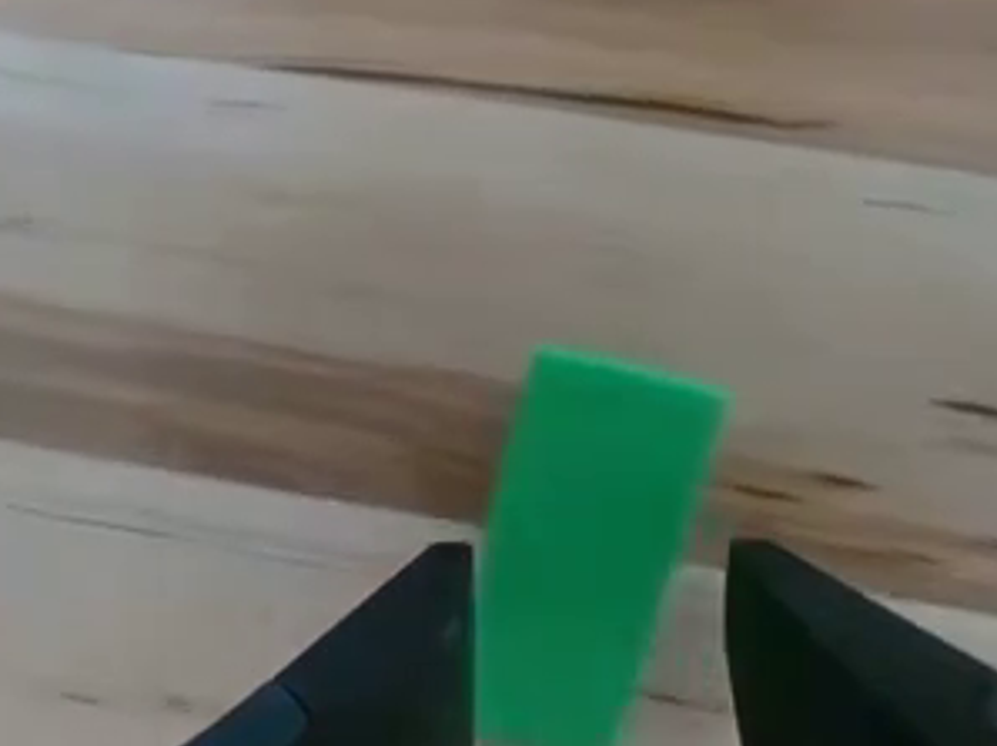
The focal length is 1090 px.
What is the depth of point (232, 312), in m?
0.114
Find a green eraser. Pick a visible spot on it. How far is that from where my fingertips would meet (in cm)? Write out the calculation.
Where the fingertips would meet: pixel (617, 583), depth ≈ 10.9 cm
Green eraser: pixel (610, 443), depth ≈ 10.9 cm
Forward = object depth - fingertip depth = 10.9 - 10.9 = 0.0 cm
Right of the fingertips ≈ -0.1 cm
Down from the fingertips ≈ -1.4 cm
Total distance = √(forward² + right² + down²) = √(0.0² + (-0.1)² + (-1.4)²) = 1.4 cm
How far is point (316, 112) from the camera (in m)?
0.106
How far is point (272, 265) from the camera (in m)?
0.112
